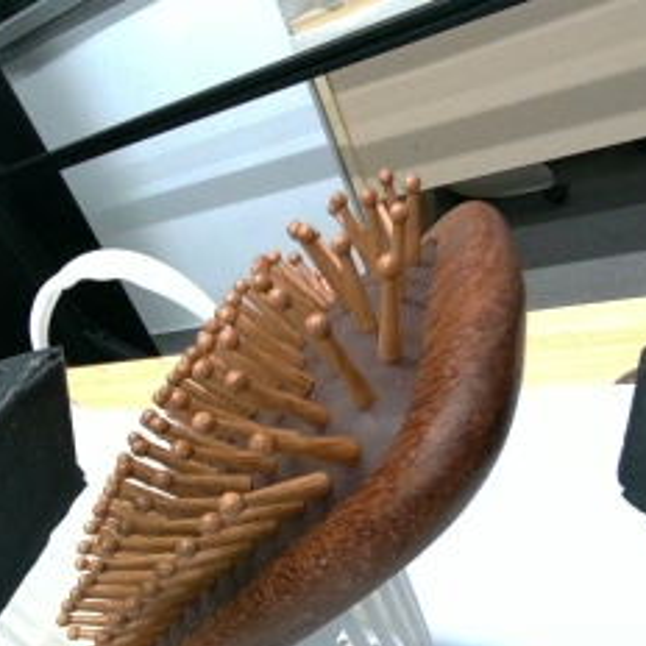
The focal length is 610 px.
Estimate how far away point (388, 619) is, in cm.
15.7
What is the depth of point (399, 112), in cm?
124.8
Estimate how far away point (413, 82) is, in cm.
119.7
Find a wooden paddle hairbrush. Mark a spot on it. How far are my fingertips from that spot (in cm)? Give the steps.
Where the fingertips would meet: pixel (339, 368), depth ~ 11.2 cm
Wooden paddle hairbrush: pixel (302, 466), depth ~ 7.3 cm
Forward = object depth - fingertip depth = 7.3 - 11.2 = -3.9 cm
Right of the fingertips ~ -0.7 cm
Down from the fingertips ~ 1.0 cm
Distance = sqrt(forward**2 + right**2 + down**2) = sqrt((-3.9)**2 + (-0.7)**2 + 1.0**2) = 4.1 cm
